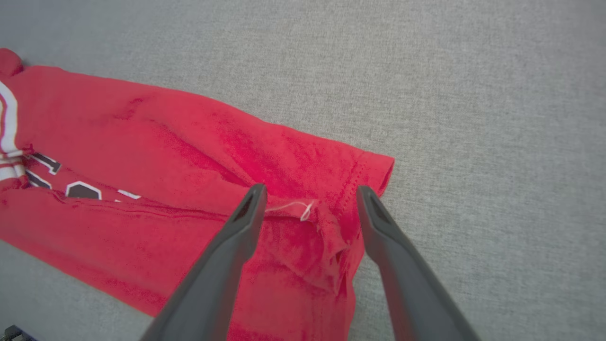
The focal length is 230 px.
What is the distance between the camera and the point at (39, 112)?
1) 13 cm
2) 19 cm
2) 19 cm
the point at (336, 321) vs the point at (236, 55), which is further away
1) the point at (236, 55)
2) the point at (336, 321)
1) the point at (236, 55)
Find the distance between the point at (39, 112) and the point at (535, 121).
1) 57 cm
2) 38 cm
2) 38 cm
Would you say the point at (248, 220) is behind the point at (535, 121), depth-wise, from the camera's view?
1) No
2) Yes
1) No
